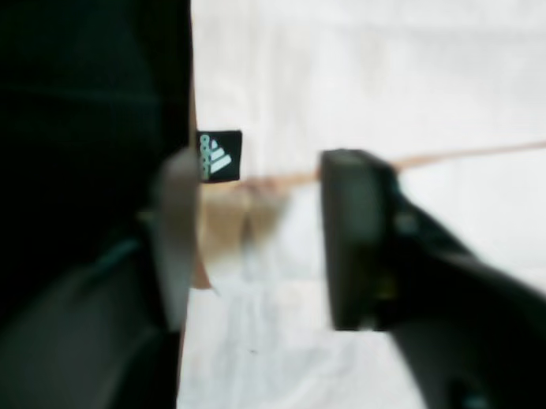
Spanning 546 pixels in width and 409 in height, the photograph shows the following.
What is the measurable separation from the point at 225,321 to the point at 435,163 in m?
0.103

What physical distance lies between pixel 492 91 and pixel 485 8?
1.15 inches

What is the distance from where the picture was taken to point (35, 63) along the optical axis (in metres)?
0.161

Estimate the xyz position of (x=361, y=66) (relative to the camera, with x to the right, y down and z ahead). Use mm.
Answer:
(31, -49, 152)

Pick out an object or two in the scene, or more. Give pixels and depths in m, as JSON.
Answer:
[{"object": "small black brand tag", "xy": [218, 155], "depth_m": 0.154}]

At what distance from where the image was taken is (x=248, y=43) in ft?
0.473

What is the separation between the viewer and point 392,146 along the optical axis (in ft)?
0.524

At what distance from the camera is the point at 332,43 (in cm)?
14.8

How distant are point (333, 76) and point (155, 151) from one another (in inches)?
2.89

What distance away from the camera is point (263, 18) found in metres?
0.142

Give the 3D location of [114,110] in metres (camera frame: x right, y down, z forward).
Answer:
(-0.062, -0.036, 0.164)

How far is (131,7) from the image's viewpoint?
0.158m

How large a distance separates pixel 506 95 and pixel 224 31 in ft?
0.344

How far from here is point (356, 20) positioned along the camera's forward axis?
0.483 feet

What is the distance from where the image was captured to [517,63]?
0.511 feet
